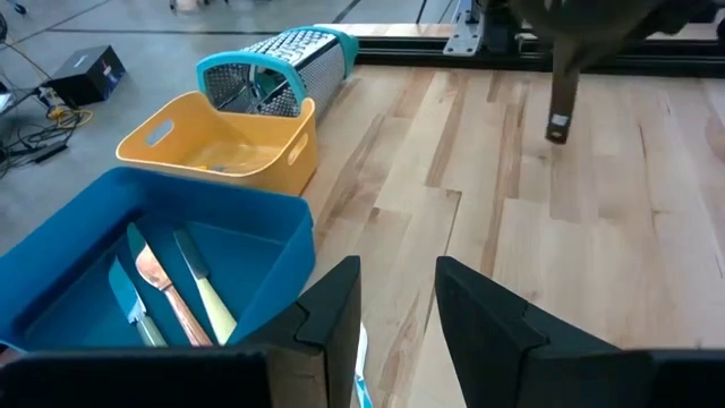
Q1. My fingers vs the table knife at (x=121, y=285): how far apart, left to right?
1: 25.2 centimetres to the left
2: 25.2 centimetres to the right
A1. 1: 25.2 centimetres to the left

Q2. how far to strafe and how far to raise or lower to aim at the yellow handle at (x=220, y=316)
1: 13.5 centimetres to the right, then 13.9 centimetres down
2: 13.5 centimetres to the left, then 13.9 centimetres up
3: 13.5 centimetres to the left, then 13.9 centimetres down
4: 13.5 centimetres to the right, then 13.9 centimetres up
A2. 3: 13.5 centimetres to the left, then 13.9 centimetres down

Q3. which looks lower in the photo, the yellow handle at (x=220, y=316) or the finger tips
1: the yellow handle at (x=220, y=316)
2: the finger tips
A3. 1: the yellow handle at (x=220, y=316)

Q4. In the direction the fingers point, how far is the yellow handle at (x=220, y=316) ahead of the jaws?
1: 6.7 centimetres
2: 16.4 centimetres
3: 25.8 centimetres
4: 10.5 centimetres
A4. 2: 16.4 centimetres

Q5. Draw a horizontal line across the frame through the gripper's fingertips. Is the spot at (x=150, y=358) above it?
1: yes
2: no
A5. 2: no

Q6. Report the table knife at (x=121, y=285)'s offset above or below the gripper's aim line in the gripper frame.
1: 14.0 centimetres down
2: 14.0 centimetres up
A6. 1: 14.0 centimetres down

